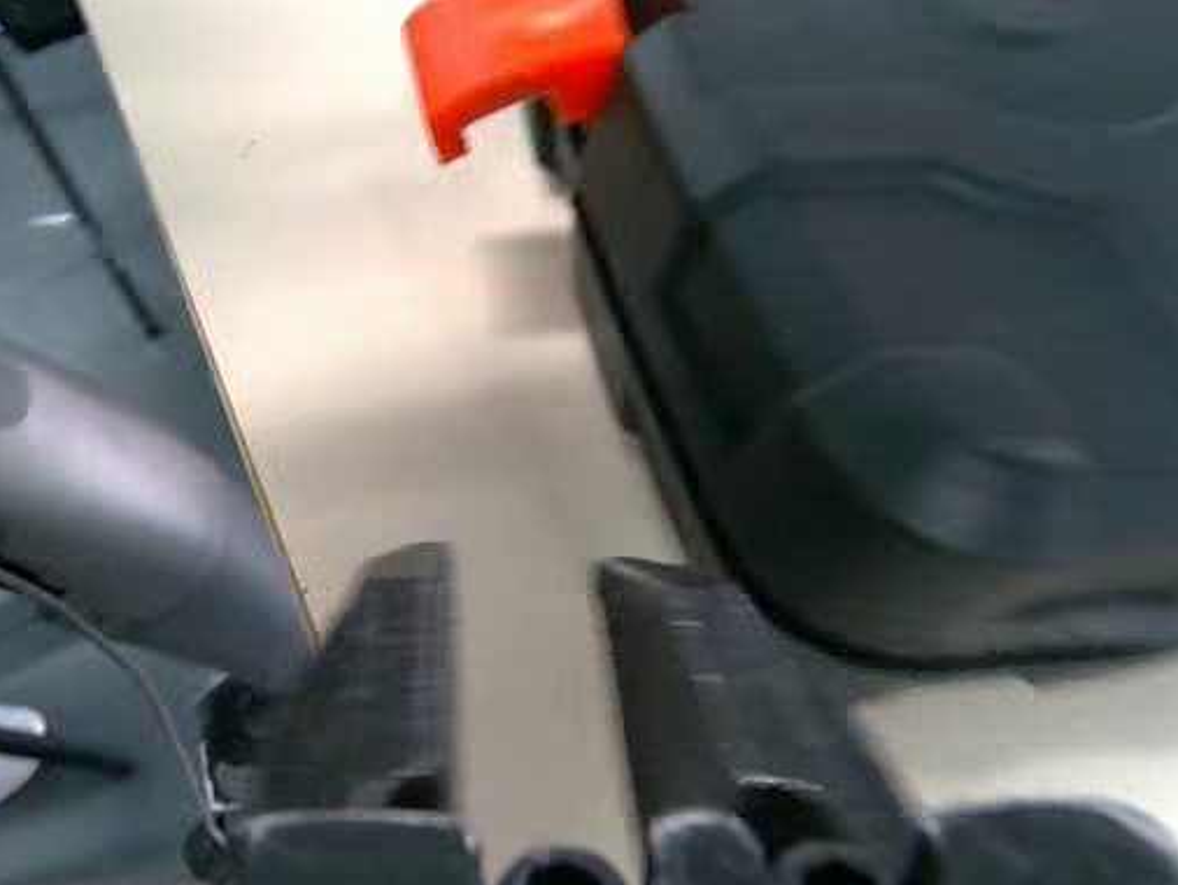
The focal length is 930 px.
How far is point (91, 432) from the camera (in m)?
0.393
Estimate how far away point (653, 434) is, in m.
0.172
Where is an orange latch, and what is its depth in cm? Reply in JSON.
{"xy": [487, 54], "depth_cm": 15.5}
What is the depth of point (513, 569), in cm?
17.4
